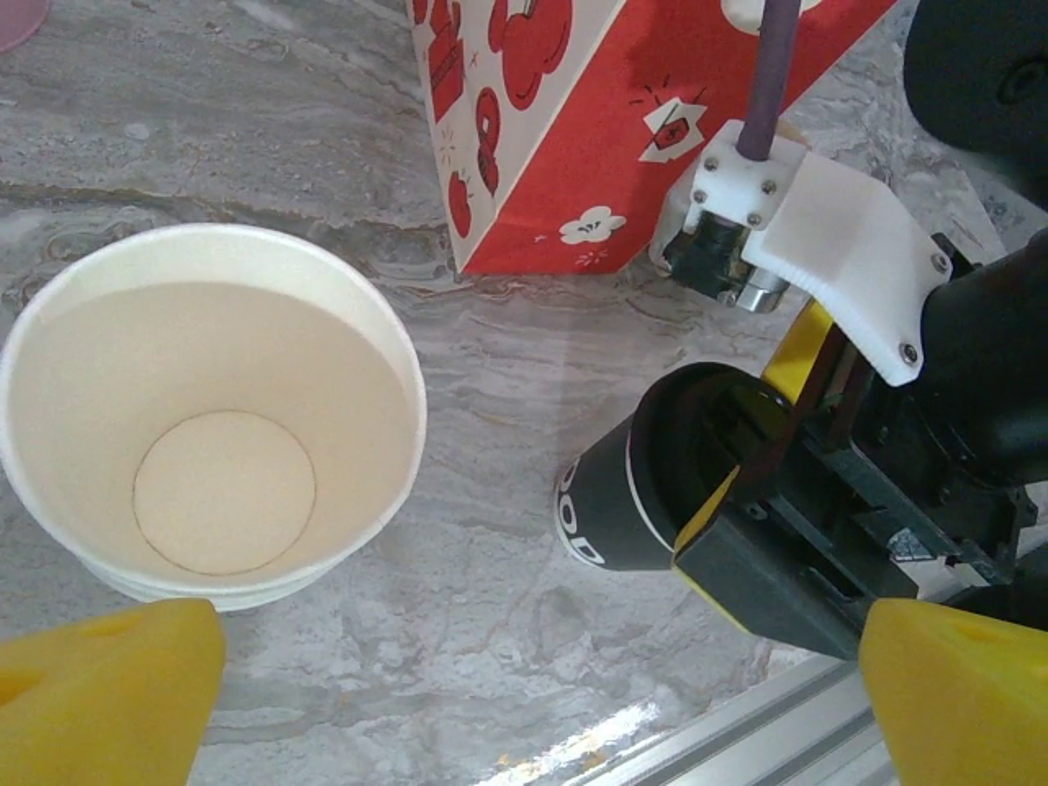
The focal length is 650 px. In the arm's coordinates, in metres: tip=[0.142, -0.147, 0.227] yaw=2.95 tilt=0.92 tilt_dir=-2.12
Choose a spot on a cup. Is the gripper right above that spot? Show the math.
Cup: pixel (213, 392)
Going straight down, the gripper lands at: (335, 653)
Error right in the picture ≈ -0.061 m
Error up in the picture ≈ 0.084 m
Picture right, in the arm's axes = (cos(yaw), sin(yaw)) = (cos(2.95), sin(2.95)) = (-0.982, 0.190)
Picture up, in the arm's axes = (-sin(yaw), cos(yaw)) = (-0.190, -0.982)
Move = error right × picture right + error up × picture up = -0.061 × (-0.982, 0.190) + 0.084 × (-0.190, -0.982) = (0.044, -0.094) m
Target = tip + move = (0.142, -0.147) + (0.044, -0.094) = (0.186, -0.241) m
Distance to move = √(0.044² + (-0.094)²) = 0.104 m
Lined up (within 0.02 m)? 0.104 ≥ 0.02, so no
